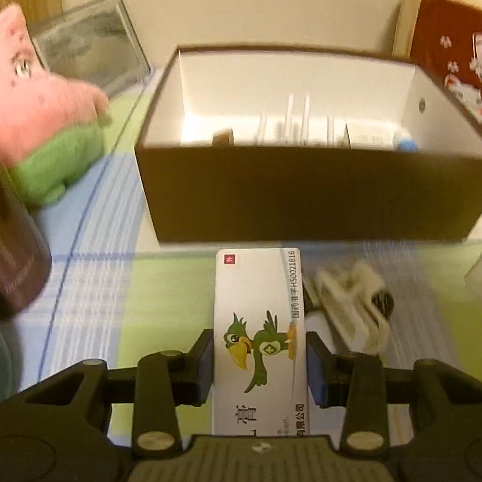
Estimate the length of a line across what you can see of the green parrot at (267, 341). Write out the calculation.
Physical span: about 2.8 cm
Edge pixels: (231, 357), (295, 330)
Span in the image = sqrt((295 - 231)^2 + (357 - 330)^2) = 69 px
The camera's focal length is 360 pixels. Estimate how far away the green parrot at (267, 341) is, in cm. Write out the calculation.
Depth = focal length * physical span / span in the image = 360 * 2.8 / 69 = 14.6 cm
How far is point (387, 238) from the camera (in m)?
0.354
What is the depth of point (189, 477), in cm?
5.0
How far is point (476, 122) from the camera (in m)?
0.318
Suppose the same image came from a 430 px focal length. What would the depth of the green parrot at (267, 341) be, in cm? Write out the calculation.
Depth = focal length * physical span / span in the image = 430 * 2.8 / 69 = 17.4 cm
